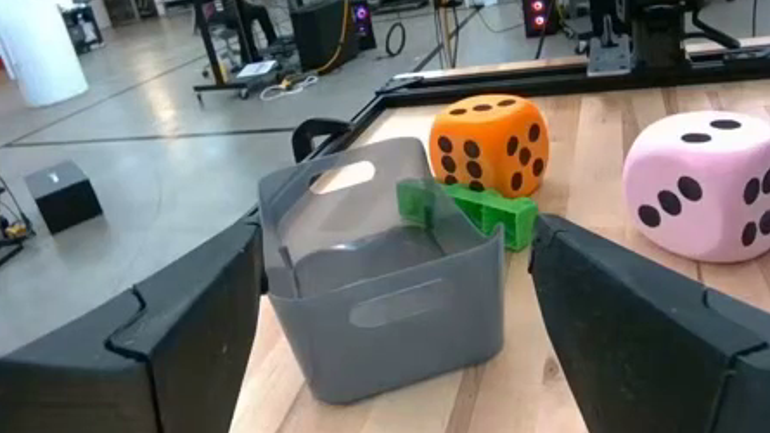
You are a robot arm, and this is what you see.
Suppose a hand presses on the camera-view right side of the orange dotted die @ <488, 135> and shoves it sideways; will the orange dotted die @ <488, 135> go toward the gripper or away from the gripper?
toward the gripper
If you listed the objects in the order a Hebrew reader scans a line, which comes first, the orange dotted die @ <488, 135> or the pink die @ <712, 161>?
the pink die
